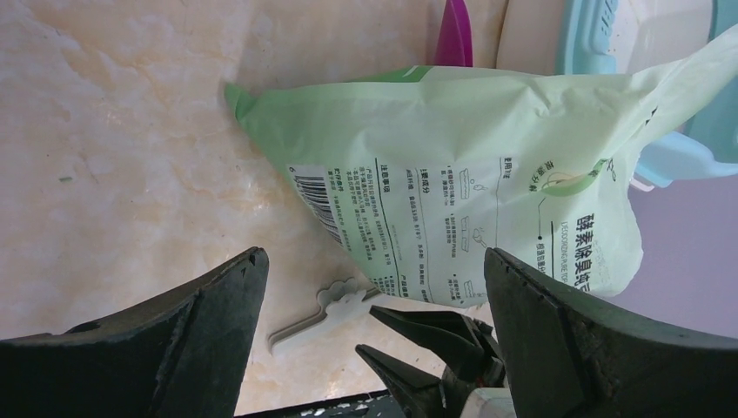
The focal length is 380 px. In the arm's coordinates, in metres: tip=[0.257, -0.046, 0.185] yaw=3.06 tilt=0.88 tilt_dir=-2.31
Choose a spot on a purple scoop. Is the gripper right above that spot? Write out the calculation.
Purple scoop: at (455, 36)
Going straight down, the gripper lands at: (237, 194)
Error right in the image ≈ 0.172 m
Error up in the image ≈ 0.126 m
Image right, in the arm's axes = (cos(yaw), sin(yaw)) = (cos(3.06), sin(3.06)) = (-0.997, 0.082)
Image up, in the arm's axes = (-sin(yaw), cos(yaw)) = (-0.082, -0.997)
Move = error right × image right + error up × image up = 0.172 × (-0.997, 0.082) + 0.126 × (-0.082, -0.997) = (-0.182, -0.112) m
Goal = tip + move = (0.257, -0.046) + (-0.182, -0.112) = (0.075, -0.158) m
Length of the move = √((-0.182)² + (-0.112)²) = 0.214 m
Lined up (within 0.02 m)? 0.214 ≥ 0.02, so no
